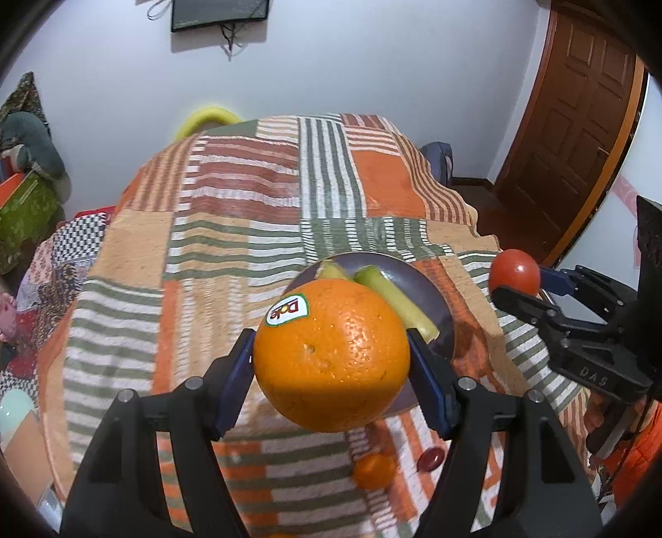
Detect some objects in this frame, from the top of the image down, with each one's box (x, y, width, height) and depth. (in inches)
yellow foam tube: [175, 106, 67, 35], 36.1 in
dark gray plate: [285, 252, 170, 163], 11.4 in
small orange fruit: [352, 454, 45, 36], 5.9 in

